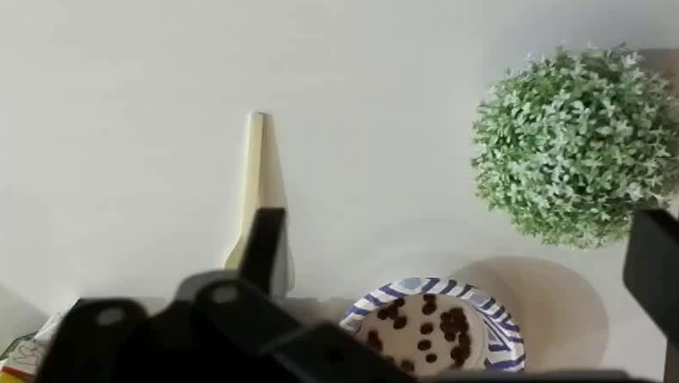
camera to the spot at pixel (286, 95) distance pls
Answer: 44.3 cm
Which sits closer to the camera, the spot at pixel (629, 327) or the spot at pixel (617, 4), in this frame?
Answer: the spot at pixel (617, 4)
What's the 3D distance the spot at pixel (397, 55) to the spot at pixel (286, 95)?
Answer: 8.2 cm
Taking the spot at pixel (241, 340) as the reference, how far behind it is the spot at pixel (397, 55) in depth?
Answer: 32.8 cm
